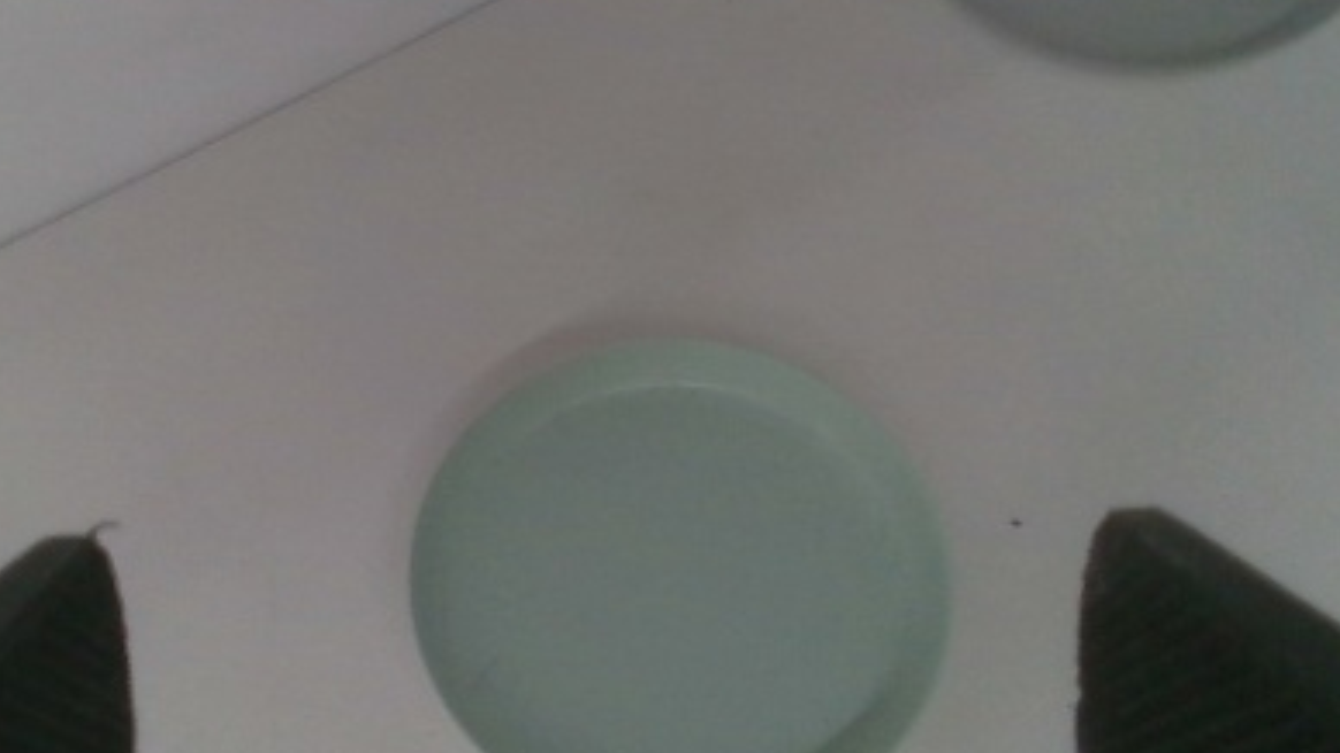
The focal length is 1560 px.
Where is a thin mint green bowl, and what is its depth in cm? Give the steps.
Pixel: (685, 588)
Edges: (412, 588), (948, 588)
Span in the image = 948 − 412 = 536 px
True span ≈ 19.0 cm
Depth = focal length × true span ÷ span in the image = 1560 × 19.0 ÷ 536 = 55.3 cm
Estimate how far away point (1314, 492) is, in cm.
58.9
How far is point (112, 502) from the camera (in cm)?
59.5
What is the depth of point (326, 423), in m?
0.619
